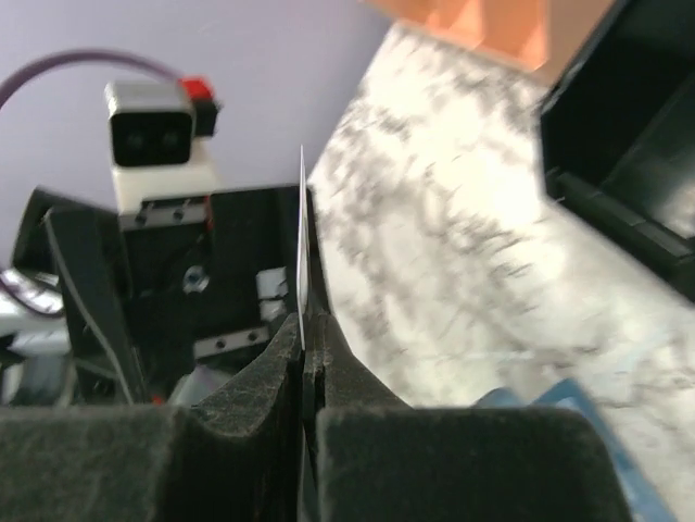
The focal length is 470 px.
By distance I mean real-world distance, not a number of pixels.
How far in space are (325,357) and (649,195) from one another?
26.7 centimetres

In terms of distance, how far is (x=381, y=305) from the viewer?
48.2cm

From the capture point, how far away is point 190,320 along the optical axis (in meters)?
0.26

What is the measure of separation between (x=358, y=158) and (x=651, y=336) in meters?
0.41

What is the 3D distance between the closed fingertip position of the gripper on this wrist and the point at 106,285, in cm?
11.9

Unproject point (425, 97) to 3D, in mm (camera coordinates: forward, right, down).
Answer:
(515, 84, -178)

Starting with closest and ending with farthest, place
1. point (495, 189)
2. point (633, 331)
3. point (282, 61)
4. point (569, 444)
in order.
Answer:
point (569, 444), point (633, 331), point (495, 189), point (282, 61)

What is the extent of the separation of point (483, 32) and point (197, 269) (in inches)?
11.97

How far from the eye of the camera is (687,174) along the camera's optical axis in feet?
0.89

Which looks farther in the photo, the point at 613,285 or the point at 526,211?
the point at 526,211

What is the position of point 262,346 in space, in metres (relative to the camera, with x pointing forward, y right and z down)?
(0.281, -0.051, 0.051)

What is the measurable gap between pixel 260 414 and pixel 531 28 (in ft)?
1.41

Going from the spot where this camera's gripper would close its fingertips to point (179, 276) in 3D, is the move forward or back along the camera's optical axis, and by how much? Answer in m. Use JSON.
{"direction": "forward", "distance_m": 0.109}

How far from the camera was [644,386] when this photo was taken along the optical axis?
0.859 ft

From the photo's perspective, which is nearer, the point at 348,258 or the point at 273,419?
the point at 273,419

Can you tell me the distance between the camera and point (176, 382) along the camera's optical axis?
0.26 meters

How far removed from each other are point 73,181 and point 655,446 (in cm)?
71.7

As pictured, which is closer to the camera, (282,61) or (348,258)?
(348,258)

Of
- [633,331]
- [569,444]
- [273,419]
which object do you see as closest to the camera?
[569,444]

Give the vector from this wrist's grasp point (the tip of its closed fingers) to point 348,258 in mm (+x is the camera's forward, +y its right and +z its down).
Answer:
(412, 11, -22)

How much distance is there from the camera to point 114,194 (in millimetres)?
681

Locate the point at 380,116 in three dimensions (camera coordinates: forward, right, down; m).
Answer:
(0.586, 0.040, -0.178)

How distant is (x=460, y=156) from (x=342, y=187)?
0.21 m

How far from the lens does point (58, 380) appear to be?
7.226ft

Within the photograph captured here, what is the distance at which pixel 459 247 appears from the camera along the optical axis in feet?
1.35

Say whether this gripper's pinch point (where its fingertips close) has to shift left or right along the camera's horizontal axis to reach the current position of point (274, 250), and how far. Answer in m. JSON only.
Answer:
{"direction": "left", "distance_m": 0.032}

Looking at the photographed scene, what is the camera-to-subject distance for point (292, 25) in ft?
2.05
